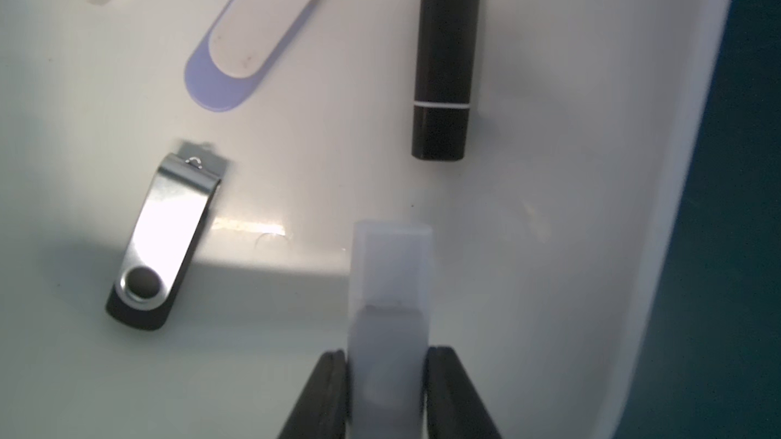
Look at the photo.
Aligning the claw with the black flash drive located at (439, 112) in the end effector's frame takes 21 millimetres to the right and 49 millimetres up.
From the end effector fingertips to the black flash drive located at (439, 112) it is 78 millimetres.
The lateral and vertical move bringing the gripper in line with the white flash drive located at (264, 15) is 35 millimetres to the left and 78 millimetres up.
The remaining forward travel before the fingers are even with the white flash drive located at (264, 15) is 58 millimetres.
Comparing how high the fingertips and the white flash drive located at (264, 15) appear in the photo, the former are lower.
